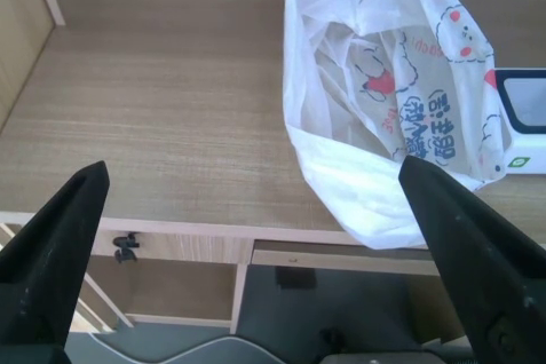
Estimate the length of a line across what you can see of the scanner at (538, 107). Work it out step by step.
Real size ≈ 12.4 cm
Edges: (538, 69), (538, 173)
Apparent size = 173 − 69 = 104 px
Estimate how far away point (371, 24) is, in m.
0.530
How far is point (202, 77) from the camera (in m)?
0.526
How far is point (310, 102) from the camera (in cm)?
43.7
